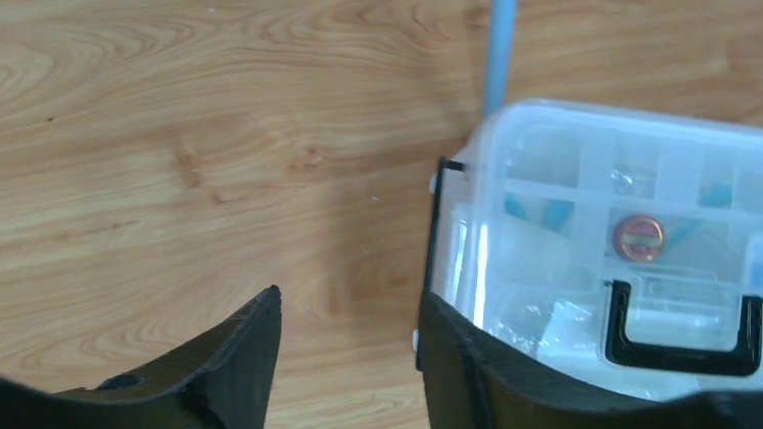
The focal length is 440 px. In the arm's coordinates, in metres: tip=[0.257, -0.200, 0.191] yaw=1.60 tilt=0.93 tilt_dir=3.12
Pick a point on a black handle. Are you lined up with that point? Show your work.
Black handle: pixel (728, 363)
Spot straight below the gripper: (332, 280)
Error right in the picture ≈ 0.187 m
Error up in the picture ≈ -0.033 m
Picture right, in the arm's axes = (cos(yaw), sin(yaw)) = (cos(1.60), sin(1.60)) = (-0.029, 1.000)
Picture up, in the arm's axes = (-sin(yaw), cos(yaw)) = (-1.000, -0.029)
Move = error right * picture right + error up * picture up = 0.187 * (-0.029, 1.000) + (-0.033) * (-1.000, -0.029) = (0.028, 0.188) m
Target = tip + move = (0.257, -0.200) + (0.028, 0.188) = (0.285, -0.012) m
Length of the move = sqrt(0.028^2 + 0.188^2) = 0.190 m
Lined up (within 0.02 m)? 0.190 >= 0.02, so no
